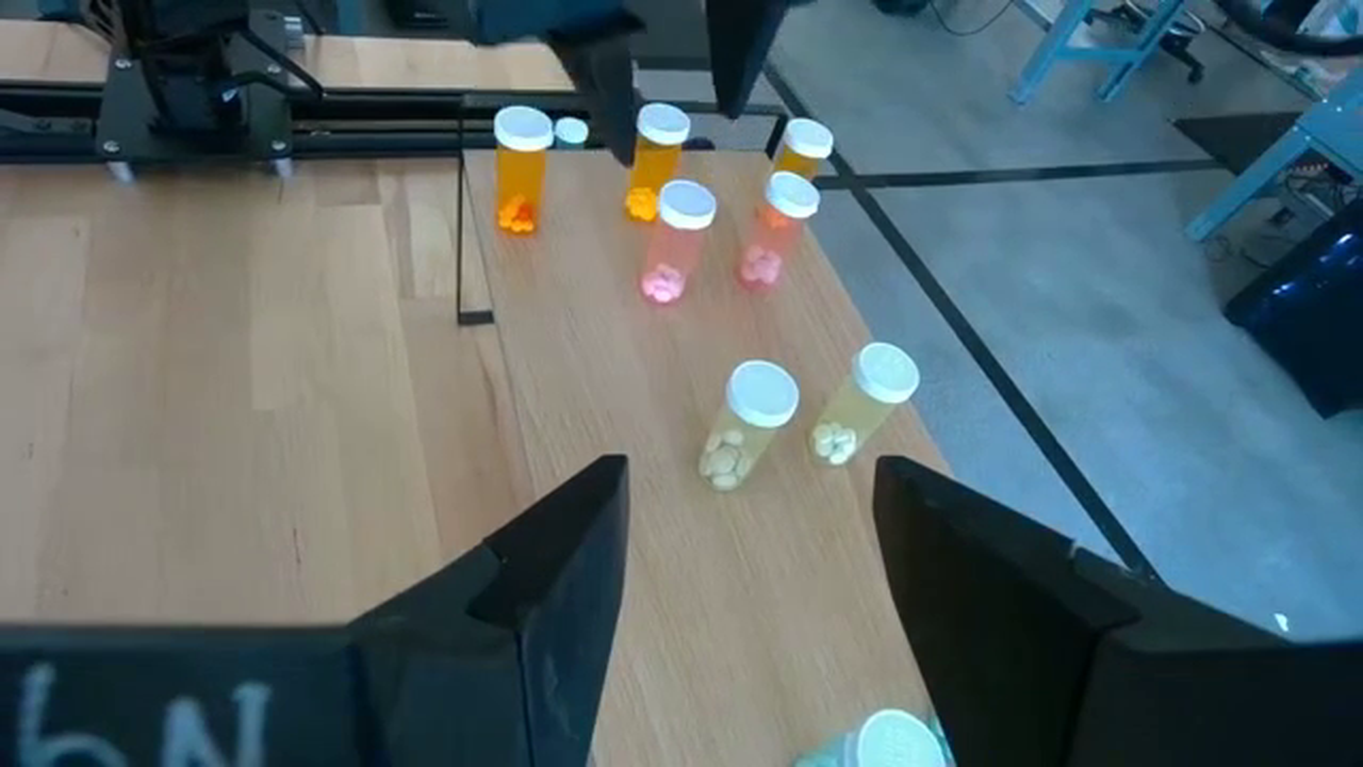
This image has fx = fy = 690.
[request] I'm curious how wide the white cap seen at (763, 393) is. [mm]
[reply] 27 millimeters
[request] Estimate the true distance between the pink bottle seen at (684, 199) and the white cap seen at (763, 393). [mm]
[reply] 110 millimeters
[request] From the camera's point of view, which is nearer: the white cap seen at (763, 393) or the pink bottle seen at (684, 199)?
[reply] The white cap
